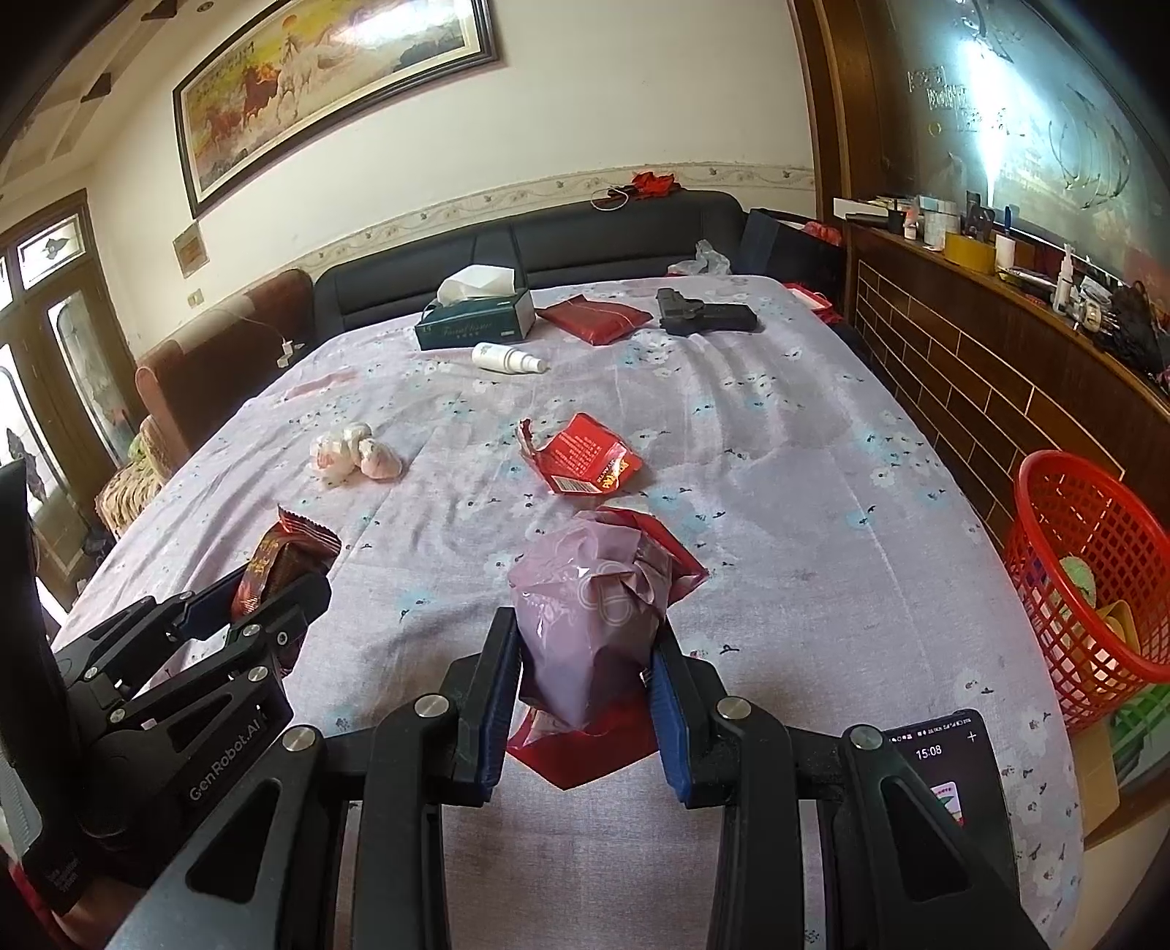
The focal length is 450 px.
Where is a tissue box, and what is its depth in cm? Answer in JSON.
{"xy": [485, 318], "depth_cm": 51.7}
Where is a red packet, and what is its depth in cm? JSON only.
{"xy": [586, 460], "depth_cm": 30.3}
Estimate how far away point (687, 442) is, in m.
0.318
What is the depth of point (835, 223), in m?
1.088
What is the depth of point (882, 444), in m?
0.276
